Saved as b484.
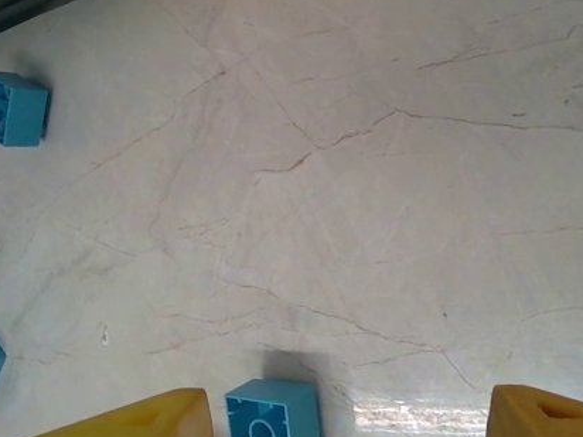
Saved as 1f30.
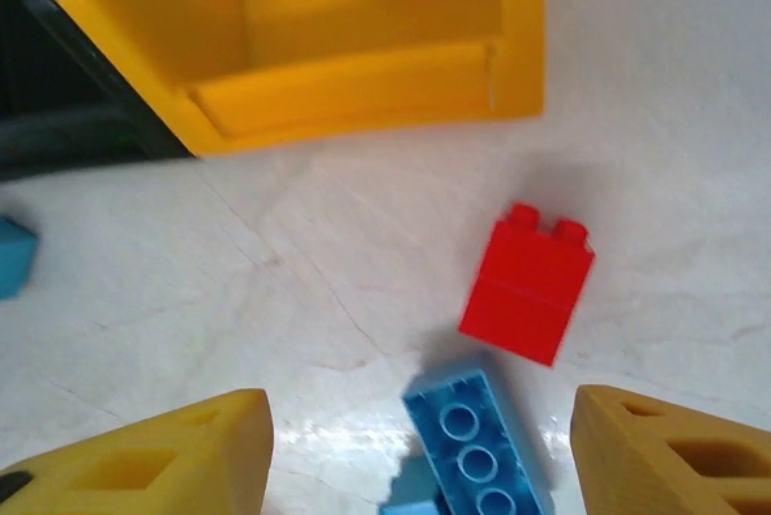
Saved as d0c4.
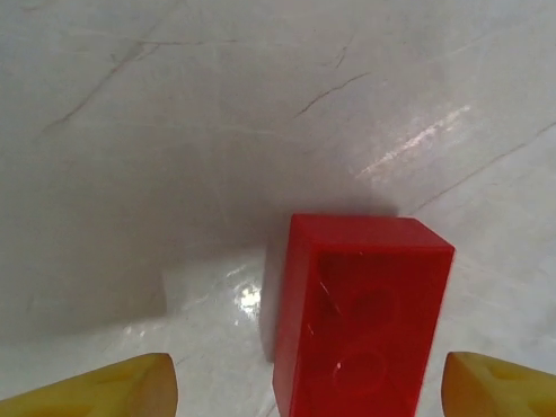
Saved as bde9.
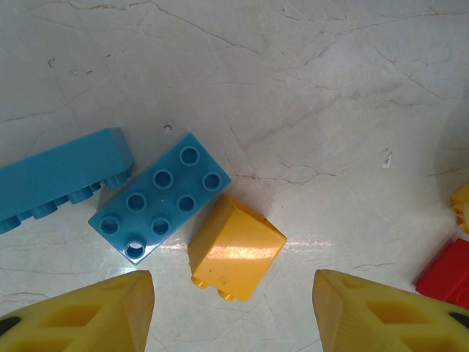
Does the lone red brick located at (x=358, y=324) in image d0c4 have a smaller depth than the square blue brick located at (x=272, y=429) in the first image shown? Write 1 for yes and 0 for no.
1
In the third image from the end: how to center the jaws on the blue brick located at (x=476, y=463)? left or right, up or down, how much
right by 0.021 m / down by 0.082 m
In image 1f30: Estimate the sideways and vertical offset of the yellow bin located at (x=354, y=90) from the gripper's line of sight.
left by 0.019 m / up by 0.040 m
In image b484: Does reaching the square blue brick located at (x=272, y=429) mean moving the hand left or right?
left
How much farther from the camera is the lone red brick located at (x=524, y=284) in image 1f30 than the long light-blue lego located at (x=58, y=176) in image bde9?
0.043 m
